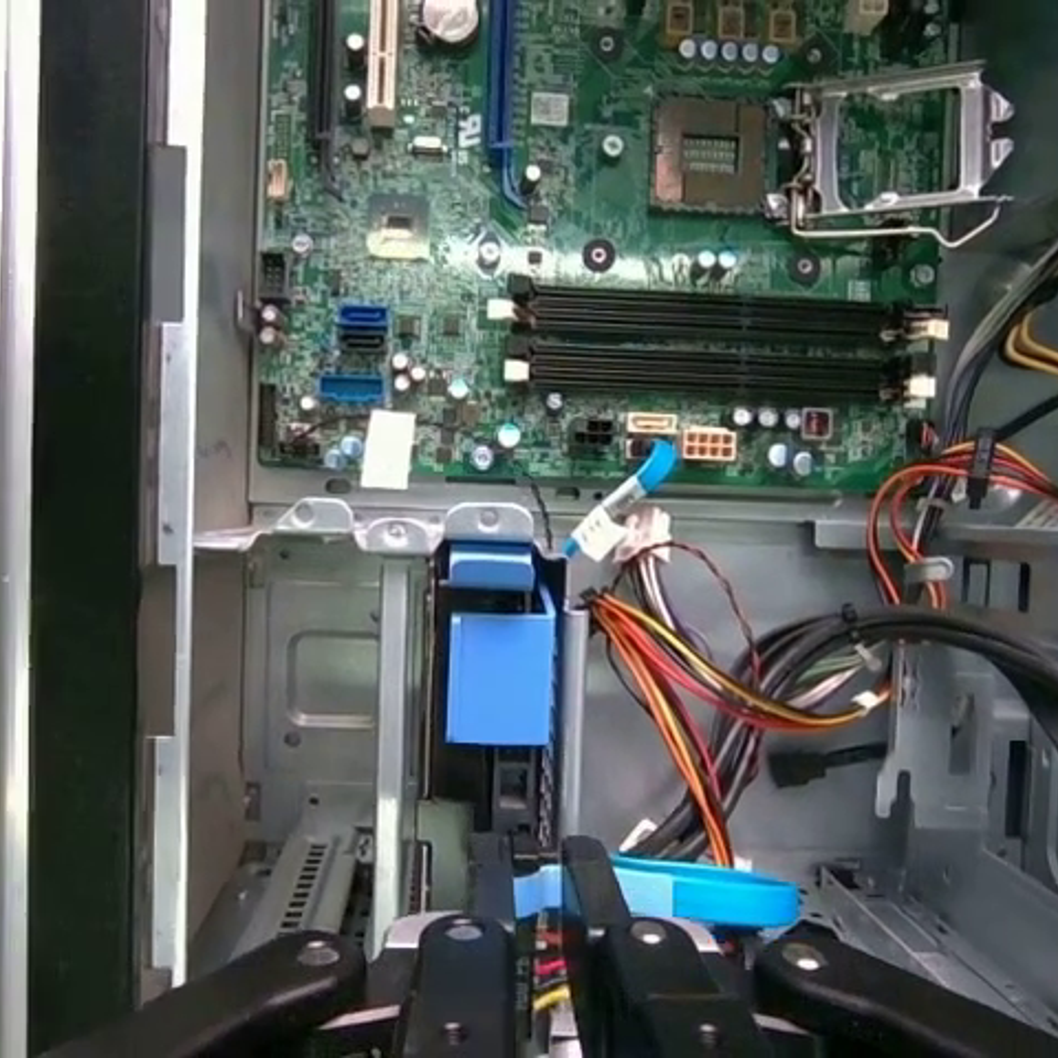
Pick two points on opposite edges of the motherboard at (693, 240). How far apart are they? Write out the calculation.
Physical span: about 24.3 cm
Edges: (261, 227), (937, 248)
Apparent span = sqrt((937 - 261)^2 + (248 - 227)^2) = 676 px
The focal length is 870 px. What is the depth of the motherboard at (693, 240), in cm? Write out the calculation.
Distance from the camera = focal length * physical span / apparent span = 870 * 24.3 / 676 = 31.3 cm
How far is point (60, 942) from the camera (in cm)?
15.6
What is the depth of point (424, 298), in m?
0.309
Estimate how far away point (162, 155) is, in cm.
15.5
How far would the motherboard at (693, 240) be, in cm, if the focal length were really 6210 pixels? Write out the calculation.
Distance from the camera = focal length * physical span / apparent span = 6210 * 24.3 / 676 = 223.2 cm
